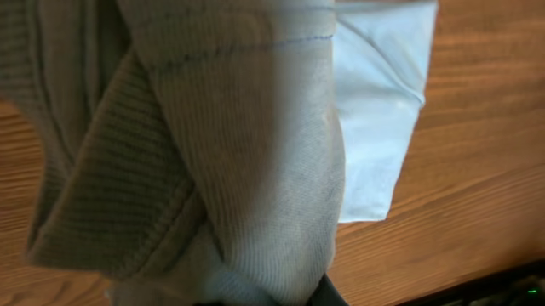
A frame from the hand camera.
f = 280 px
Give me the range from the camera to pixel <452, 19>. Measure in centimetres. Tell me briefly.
In camera coordinates, pixel <452, 19> has a depth of 21.6 centimetres.
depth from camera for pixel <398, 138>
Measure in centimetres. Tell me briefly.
Along the camera's viewing axis, pixel <398, 138> is 22.4 centimetres out.
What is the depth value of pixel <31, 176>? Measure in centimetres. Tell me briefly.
The depth of pixel <31, 176> is 19.3 centimetres.
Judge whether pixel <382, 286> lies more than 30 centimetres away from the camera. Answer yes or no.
Yes
